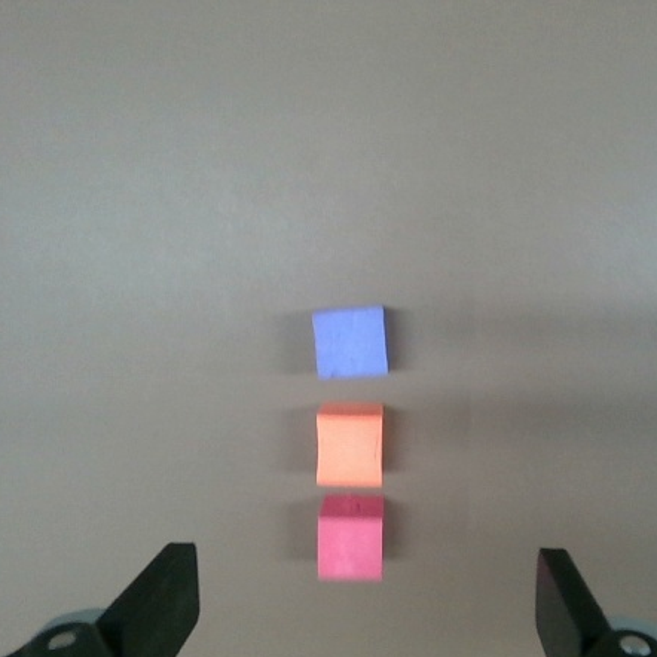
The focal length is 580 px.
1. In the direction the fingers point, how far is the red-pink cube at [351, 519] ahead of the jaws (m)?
0.361 meters
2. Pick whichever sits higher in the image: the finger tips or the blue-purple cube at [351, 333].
the blue-purple cube at [351, 333]
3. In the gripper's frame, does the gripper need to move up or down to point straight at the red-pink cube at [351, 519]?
down
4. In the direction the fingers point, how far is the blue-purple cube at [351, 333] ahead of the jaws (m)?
0.346 meters
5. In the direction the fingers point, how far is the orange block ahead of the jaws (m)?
0.358 meters
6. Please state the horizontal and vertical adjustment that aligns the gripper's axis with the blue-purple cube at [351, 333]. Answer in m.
left by 0.037 meters and up by 0.058 meters
